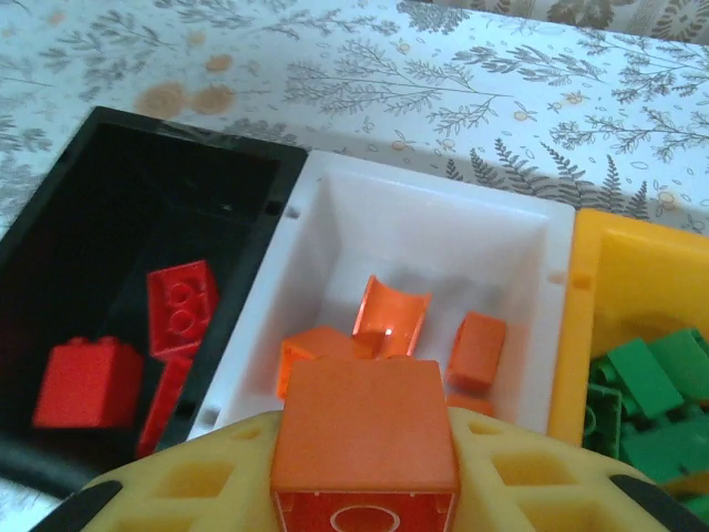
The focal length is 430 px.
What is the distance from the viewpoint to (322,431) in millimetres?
75

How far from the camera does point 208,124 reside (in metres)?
0.317

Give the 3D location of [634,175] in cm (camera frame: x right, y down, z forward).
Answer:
(17.9, -5.8, 27.8)

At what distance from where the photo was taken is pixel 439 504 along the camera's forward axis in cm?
7.3

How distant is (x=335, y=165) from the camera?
0.197 metres

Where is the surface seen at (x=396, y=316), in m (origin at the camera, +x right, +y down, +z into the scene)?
(0.019, 0.025, 0.213)

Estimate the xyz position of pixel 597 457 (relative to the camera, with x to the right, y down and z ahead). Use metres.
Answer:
(0.038, 0.031, 0.068)

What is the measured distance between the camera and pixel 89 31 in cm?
36.9

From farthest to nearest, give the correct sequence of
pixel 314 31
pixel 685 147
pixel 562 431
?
pixel 314 31 → pixel 685 147 → pixel 562 431

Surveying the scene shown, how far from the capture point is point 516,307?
0.197m

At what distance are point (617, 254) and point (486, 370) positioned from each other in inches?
2.97

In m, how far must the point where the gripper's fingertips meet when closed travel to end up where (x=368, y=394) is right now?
0.016

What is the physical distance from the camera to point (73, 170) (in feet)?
0.689

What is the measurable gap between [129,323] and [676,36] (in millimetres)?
444

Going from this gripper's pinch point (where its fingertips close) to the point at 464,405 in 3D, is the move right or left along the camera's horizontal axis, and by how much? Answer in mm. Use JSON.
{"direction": "right", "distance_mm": 44}

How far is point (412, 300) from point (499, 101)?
18.2 centimetres

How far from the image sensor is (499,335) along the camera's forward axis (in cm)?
20.6

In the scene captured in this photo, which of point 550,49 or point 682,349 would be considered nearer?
point 682,349

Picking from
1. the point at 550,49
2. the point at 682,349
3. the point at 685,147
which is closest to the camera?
the point at 682,349

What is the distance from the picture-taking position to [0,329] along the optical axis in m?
0.195

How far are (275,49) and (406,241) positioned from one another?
8.59 inches

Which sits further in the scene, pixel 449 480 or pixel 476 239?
pixel 476 239

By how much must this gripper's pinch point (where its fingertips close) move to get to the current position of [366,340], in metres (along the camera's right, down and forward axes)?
(0.003, 0.001, 0.119)

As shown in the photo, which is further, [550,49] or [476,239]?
[550,49]

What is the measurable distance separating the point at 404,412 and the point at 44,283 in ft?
0.690

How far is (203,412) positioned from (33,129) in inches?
11.81

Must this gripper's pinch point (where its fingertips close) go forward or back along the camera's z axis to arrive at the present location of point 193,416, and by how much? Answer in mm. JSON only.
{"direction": "forward", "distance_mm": 63}
